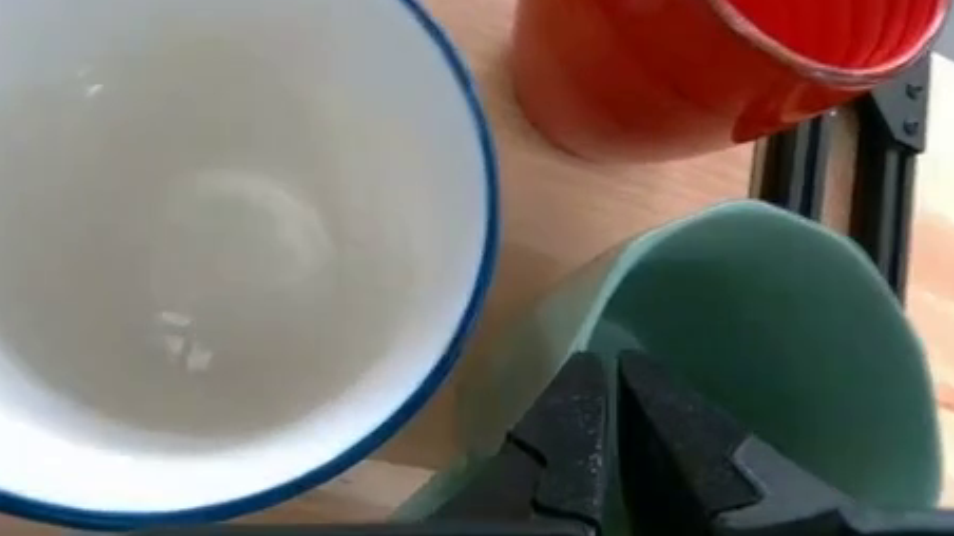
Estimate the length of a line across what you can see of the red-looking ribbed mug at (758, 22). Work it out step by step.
Real size ~ 10.5 cm
Endpoints: (516, 22), (942, 22)
Size in pixels = 942 - 516 = 426 px
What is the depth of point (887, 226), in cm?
32.0
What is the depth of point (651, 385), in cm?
9.0
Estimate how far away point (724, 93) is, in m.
0.148
